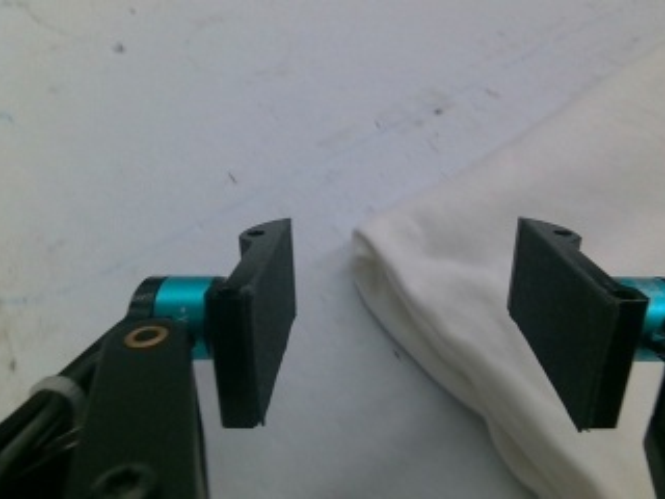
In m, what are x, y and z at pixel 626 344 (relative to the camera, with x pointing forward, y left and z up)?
(0.069, -0.048, -0.015)

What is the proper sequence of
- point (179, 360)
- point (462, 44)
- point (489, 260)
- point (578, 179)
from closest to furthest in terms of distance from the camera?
point (179, 360), point (489, 260), point (578, 179), point (462, 44)

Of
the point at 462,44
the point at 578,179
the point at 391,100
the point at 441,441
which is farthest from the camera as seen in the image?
the point at 462,44

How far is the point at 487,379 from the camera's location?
0.13m

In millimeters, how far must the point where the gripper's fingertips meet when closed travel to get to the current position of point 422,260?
38

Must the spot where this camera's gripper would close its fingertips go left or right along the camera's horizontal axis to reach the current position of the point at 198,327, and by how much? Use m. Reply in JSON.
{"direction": "left", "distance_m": 0.040}

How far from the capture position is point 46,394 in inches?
2.49

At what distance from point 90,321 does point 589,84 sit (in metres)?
0.24

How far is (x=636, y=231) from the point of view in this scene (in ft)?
0.53

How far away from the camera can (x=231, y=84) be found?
204 millimetres

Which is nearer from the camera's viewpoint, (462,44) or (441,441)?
(441,441)

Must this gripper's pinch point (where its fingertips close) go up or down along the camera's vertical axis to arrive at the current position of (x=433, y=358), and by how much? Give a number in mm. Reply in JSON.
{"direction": "down", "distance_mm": 25}

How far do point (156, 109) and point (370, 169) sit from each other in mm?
93

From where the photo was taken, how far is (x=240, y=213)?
0.16m

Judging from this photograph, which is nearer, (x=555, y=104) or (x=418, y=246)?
(x=418, y=246)

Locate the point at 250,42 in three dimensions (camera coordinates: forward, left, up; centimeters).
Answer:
(22.4, 4.0, 10.1)

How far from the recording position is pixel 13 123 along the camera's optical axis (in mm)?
184

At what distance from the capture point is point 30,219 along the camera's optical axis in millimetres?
157

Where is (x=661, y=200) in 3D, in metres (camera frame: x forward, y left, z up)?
(0.170, -0.132, 0.020)

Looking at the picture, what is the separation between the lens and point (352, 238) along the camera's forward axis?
15.6 cm

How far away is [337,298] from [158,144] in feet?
0.32

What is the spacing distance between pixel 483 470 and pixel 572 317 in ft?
0.19

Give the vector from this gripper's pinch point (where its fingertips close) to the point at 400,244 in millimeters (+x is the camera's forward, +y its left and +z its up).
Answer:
(39, -5, 9)

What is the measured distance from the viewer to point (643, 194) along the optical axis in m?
0.17

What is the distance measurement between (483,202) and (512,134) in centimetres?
4.6

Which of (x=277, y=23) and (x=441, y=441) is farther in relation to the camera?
(x=277, y=23)
